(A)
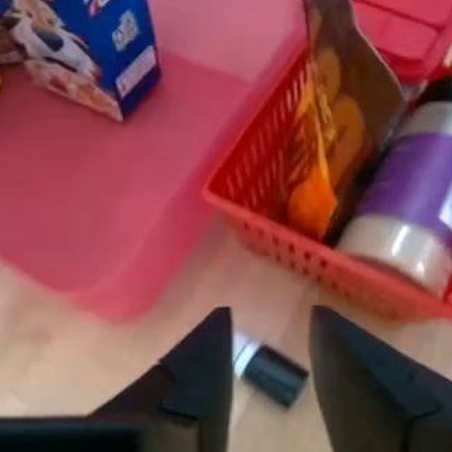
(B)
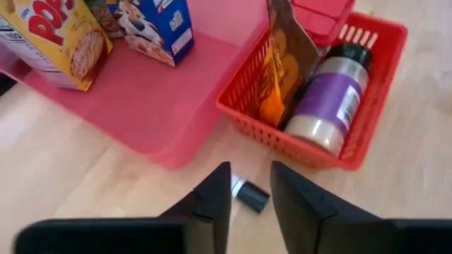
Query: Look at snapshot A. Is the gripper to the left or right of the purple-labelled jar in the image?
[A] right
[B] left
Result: [B]
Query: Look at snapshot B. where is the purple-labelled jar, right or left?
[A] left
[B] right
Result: [B]
